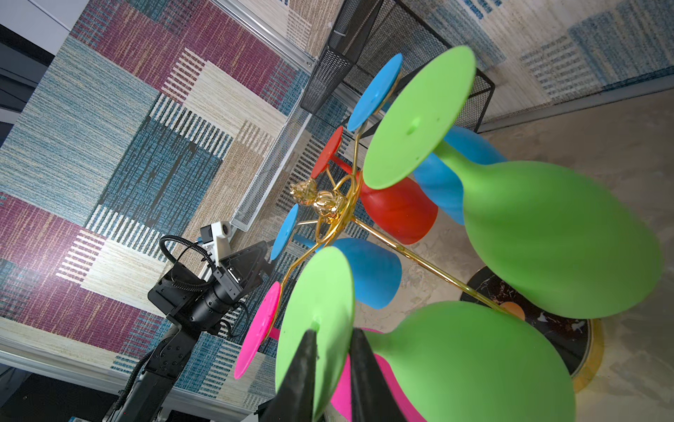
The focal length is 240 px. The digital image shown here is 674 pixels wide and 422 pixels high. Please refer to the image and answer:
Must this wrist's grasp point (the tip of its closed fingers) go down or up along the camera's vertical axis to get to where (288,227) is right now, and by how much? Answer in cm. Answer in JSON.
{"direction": "up", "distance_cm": 2.7}

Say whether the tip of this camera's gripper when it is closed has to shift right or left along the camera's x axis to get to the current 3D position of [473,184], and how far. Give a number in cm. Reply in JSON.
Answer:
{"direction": "right", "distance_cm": 9.0}

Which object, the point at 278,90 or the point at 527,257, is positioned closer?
the point at 527,257

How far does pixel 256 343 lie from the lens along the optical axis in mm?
188

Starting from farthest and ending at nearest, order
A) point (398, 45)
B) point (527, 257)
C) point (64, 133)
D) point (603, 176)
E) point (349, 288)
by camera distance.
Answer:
1. point (64, 133)
2. point (398, 45)
3. point (603, 176)
4. point (527, 257)
5. point (349, 288)

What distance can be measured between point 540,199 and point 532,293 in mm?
71

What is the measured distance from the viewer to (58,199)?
1.999ft

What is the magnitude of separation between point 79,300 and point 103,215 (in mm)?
227

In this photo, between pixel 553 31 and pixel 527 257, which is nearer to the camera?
pixel 527 257

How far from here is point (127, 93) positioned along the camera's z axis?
63.0cm

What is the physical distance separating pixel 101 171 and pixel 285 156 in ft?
1.583

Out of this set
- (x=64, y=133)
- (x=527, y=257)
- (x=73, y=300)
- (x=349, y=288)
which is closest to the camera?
(x=349, y=288)

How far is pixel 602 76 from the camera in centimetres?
35.4

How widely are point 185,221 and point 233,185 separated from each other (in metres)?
0.167

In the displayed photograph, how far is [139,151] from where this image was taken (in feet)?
2.128

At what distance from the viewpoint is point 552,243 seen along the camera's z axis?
14.0cm

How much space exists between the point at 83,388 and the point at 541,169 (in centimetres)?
116.8

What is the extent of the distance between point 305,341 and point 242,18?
843mm

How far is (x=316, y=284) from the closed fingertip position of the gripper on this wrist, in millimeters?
25

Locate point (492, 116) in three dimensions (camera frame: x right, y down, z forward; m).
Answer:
(0.362, -0.195, 0.539)

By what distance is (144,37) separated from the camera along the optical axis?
62.9 cm

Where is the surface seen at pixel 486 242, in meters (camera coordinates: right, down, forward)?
(0.104, 0.021, 0.161)

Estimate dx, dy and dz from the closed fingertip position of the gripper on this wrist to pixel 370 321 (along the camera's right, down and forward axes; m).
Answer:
(0.091, 0.205, 0.479)

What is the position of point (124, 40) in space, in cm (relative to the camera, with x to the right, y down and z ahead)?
(-54.5, -40.9, 61.8)

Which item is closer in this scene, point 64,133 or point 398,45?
point 398,45

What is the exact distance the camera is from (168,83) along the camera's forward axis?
65.3cm

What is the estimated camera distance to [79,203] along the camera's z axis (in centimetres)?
62.3
